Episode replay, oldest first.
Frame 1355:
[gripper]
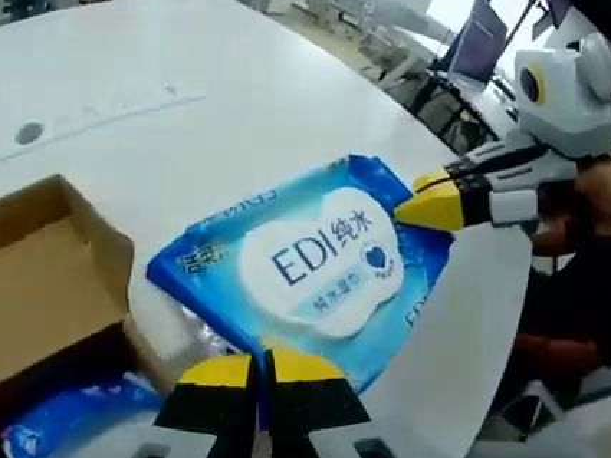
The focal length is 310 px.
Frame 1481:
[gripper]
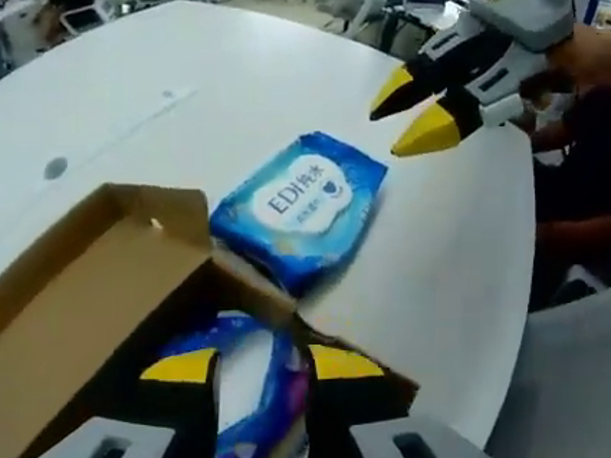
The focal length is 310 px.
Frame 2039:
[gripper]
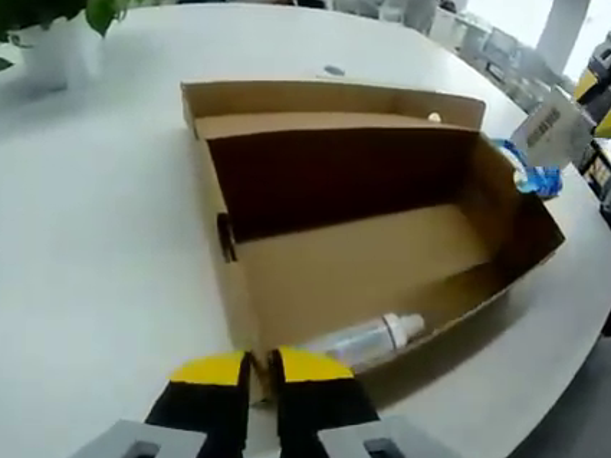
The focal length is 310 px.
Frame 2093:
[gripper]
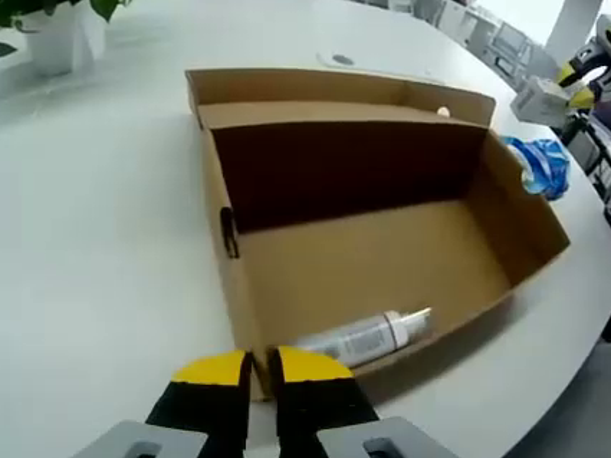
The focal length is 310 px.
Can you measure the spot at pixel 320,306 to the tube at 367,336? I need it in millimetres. 46 millimeters
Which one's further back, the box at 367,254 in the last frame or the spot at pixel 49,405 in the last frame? The box at 367,254 in the last frame
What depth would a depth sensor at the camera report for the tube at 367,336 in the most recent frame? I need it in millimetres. 184 millimeters
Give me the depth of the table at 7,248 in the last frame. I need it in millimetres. 170 millimeters
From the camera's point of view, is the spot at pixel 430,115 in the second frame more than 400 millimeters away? No
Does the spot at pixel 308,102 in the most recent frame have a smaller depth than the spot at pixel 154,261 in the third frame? No
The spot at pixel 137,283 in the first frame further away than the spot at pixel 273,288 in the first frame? Yes
